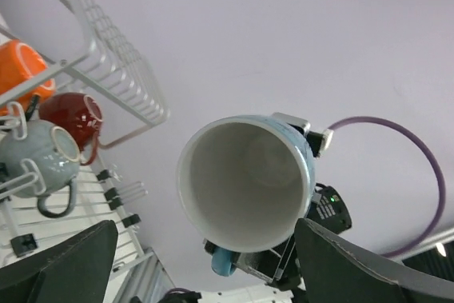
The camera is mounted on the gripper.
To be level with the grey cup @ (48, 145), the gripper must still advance 20.3 cm.
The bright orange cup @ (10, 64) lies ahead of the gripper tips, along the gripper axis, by 30.1 cm.
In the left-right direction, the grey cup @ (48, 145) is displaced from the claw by 19.4 cm left.
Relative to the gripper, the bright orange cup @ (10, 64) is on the left.
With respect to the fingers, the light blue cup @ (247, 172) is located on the right.
